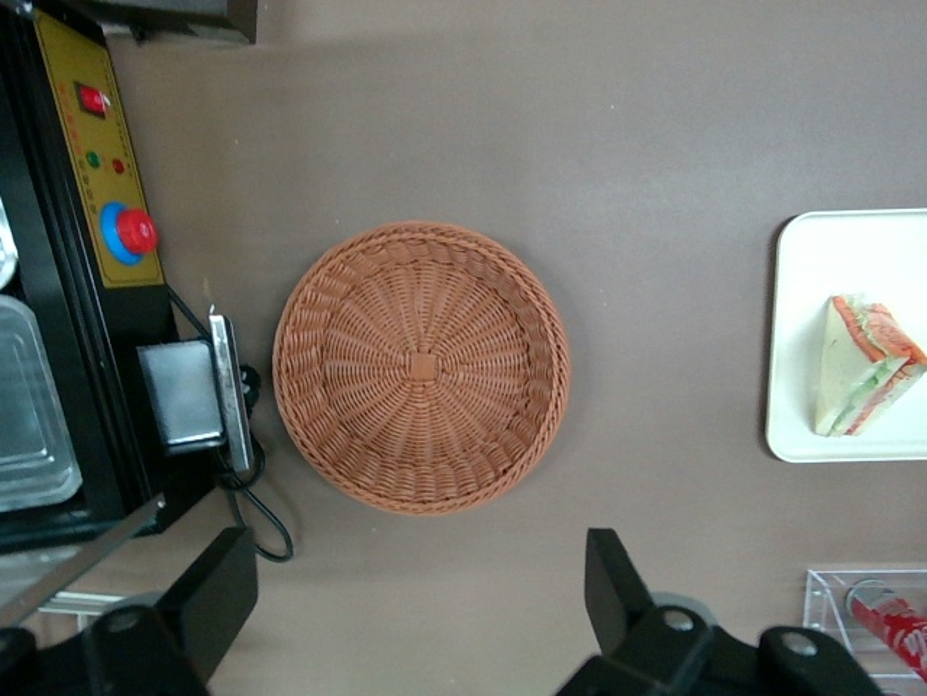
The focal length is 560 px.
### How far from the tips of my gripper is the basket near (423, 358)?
42.4cm

